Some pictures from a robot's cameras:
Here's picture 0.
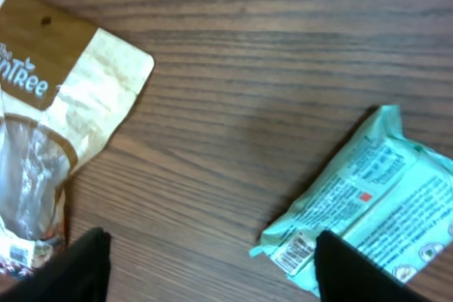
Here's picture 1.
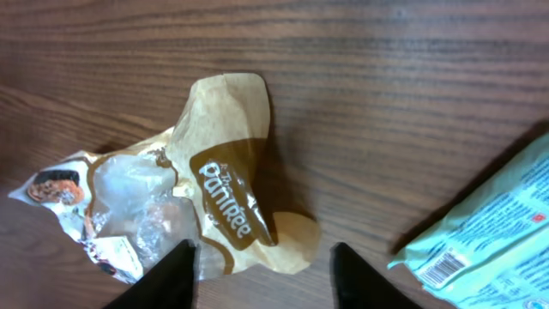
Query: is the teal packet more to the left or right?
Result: right
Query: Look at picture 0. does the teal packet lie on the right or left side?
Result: right
